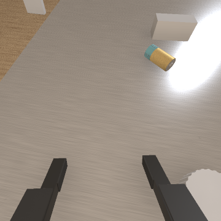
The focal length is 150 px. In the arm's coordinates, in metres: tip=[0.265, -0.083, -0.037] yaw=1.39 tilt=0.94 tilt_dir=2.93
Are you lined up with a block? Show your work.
Block: at (173, 27)
Going straight down, the gripper lands at: (104, 162)
Gap right in the image ≈ 0.147 m
Gap up in the image ≈ 0.255 m
Image right, in the arm's axes = (cos(yaw), sin(yaw)) = (cos(1.39), sin(1.39)) = (0.180, 0.984)
Image up, in the arm's axes = (-sin(yaw), cos(yaw)) = (-0.984, 0.180)
Move = gap right · image right + gap up · image up = 0.147 · (0.180, 0.984) + 0.255 · (-0.984, 0.180) = (-0.224, 0.191) m
Goal = tip + move = (0.265, -0.083) + (-0.224, 0.191) = (0.041, 0.108) m
Length of the move = √((-0.224)² + 0.191²) = 0.294 m
Lined up (within 0.02 m)? 0.294 ≥ 0.02, so no
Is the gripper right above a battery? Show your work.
Battery: at (159, 57)
Going straight down, the gripper lands at: (104, 162)
Gap right in the image ≈ 0.102 m
Gap up in the image ≈ 0.170 m
Image right, in the arm's axes = (cos(yaw), sin(yaw)) = (cos(1.39), sin(1.39)) = (0.180, 0.984)
Image up, in the arm's axes = (-sin(yaw), cos(yaw)) = (-0.984, 0.180)
Move = gap right · image right + gap up · image up = 0.102 · (0.180, 0.984) + 0.170 · (-0.984, 0.180) = (-0.149, 0.131) m
Goal = tip + move = (0.265, -0.083) + (-0.149, 0.131) = (0.116, 0.048) m
Length of the move = √((-0.149)² + 0.131²) = 0.198 m
Lined up (within 0.02 m)? 0.198 ≥ 0.02, so no
